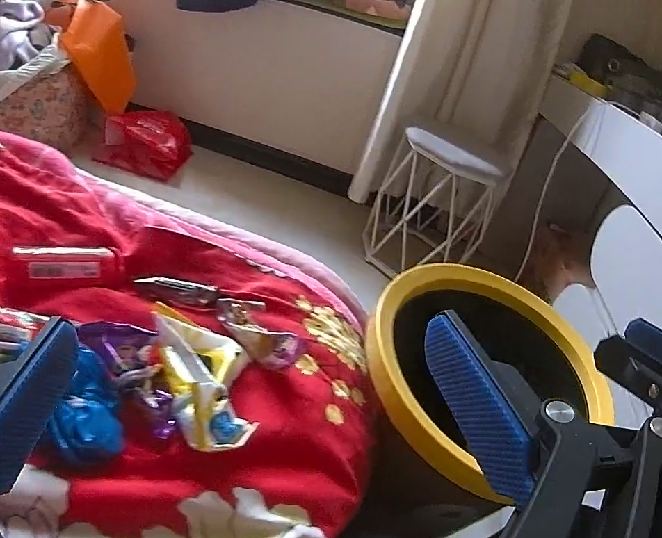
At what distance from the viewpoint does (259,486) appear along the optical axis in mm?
225

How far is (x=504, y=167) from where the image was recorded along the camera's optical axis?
117.0 cm

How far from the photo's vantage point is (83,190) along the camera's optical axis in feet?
1.160

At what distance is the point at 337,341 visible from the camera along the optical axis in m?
0.352

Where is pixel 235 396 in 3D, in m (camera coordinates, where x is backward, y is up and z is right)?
(-0.272, -0.086, -0.060)

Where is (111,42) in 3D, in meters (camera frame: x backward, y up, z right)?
(-1.189, 0.782, -0.742)

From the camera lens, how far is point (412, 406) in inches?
11.56

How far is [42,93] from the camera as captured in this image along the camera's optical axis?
105.5 cm

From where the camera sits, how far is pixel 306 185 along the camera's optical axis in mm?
1644

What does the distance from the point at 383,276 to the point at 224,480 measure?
1154 mm

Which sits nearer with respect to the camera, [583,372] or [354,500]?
[354,500]

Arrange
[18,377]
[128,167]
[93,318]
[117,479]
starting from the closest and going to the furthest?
[18,377] → [117,479] → [93,318] → [128,167]

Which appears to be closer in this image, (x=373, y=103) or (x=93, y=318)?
(x=93, y=318)

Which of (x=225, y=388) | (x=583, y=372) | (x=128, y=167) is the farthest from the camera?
(x=128, y=167)

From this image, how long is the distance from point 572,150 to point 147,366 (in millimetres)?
1522

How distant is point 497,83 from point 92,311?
1373mm

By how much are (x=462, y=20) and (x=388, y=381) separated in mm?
1232

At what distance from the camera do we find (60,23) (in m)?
1.095

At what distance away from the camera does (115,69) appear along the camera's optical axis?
4.142 feet

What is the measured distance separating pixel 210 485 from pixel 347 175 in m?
1.494

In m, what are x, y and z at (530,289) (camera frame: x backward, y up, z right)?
(-1.250, -0.082, 0.634)

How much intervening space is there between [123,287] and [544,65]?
141.8 cm

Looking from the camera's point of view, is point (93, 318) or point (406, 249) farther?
point (406, 249)
